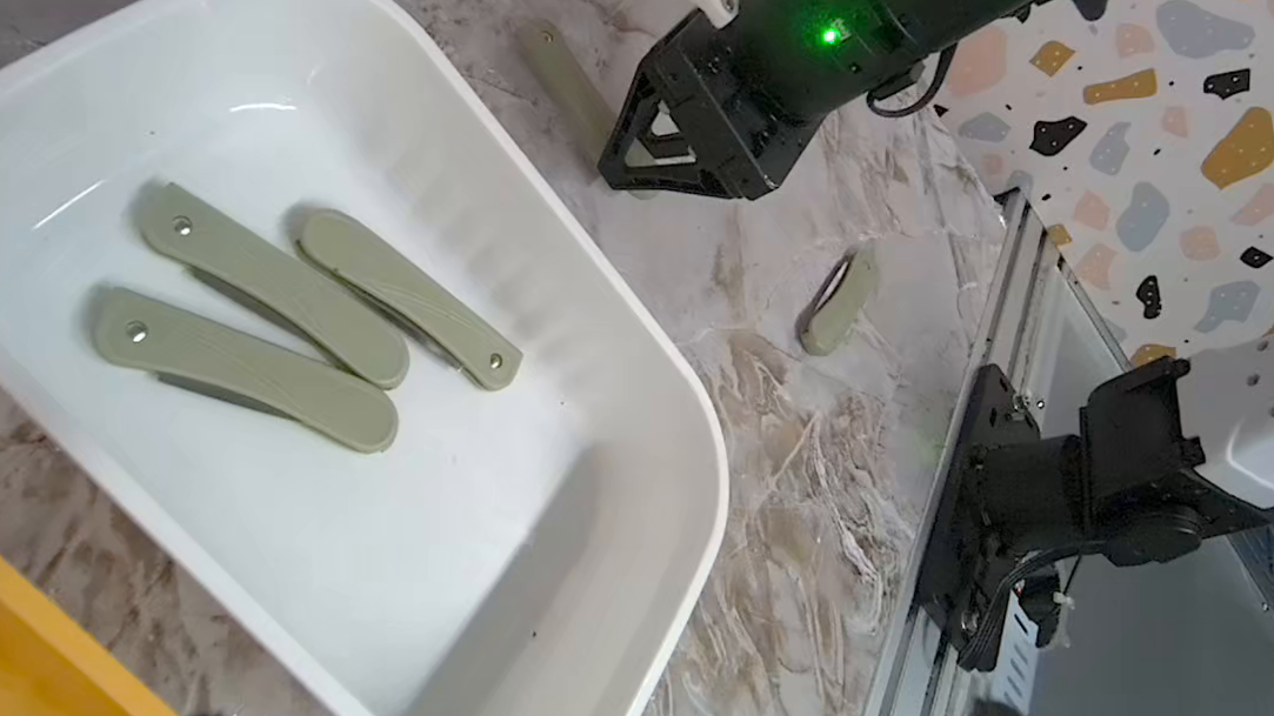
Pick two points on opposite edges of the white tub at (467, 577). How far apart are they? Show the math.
Real size ≈ 24.3 cm
Edge pixels: (50, 45), (665, 661)
Size in pixels = √((665 - 50)² + (661 - 45)²) = 870 px
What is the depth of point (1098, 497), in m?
0.444
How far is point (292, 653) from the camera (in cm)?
19.3
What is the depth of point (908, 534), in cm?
46.9
